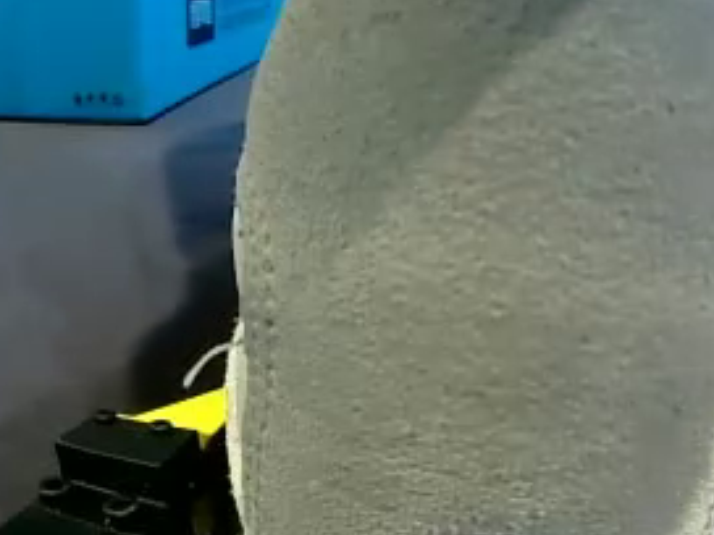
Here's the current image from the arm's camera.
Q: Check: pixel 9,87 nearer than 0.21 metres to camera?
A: Nope.
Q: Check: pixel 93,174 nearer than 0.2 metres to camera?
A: Nope.
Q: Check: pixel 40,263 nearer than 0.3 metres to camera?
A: Yep.
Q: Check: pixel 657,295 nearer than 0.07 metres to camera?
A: Yep.
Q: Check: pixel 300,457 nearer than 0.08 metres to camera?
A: Yep.
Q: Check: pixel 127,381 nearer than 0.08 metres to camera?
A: Nope.
